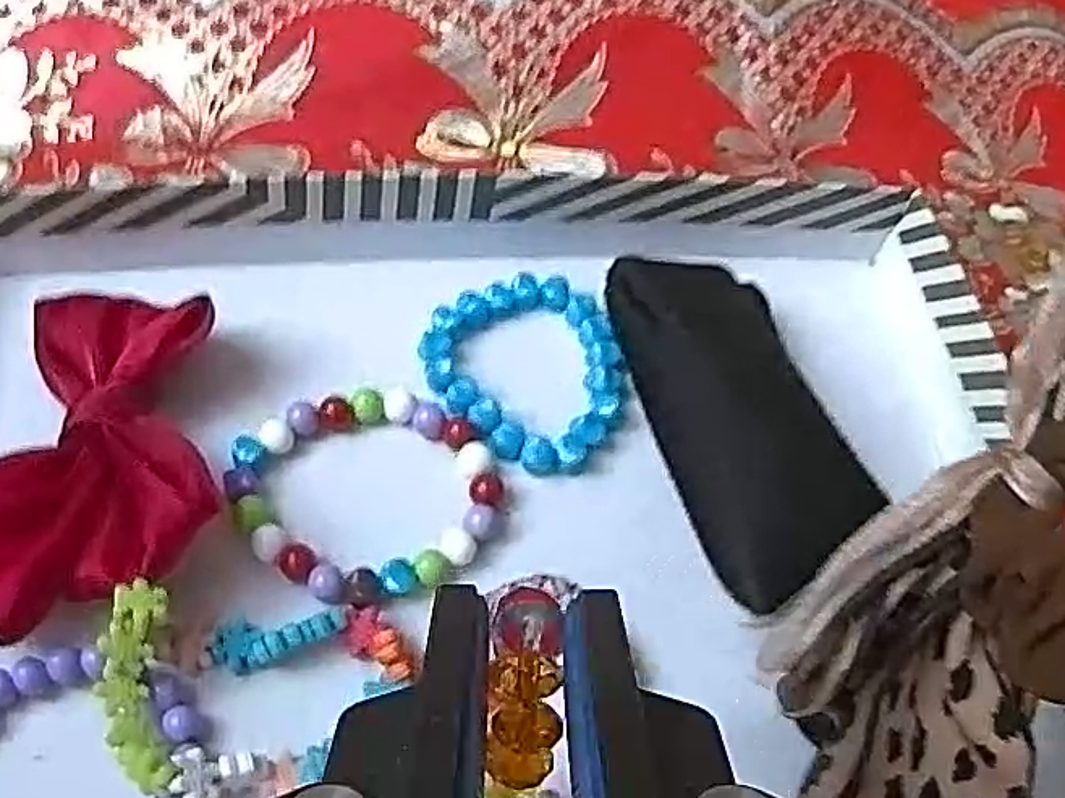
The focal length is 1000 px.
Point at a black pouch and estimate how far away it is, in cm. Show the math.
Pixel: (769, 484)
Opposite edges: (662, 455), (799, 372)
Apparent span = √((799 − 662)² + (455 − 372)²) = 160 px
Real span ≈ 4.4 cm
Distance from the camera = focal length × real span ÷ apparent span = 1000 × 4.4 ÷ 160 = 27.5 cm
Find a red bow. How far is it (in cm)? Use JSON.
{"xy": [86, 513], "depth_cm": 22.3}
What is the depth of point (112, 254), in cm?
27.9
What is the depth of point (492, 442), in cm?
27.1
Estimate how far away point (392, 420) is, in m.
0.273
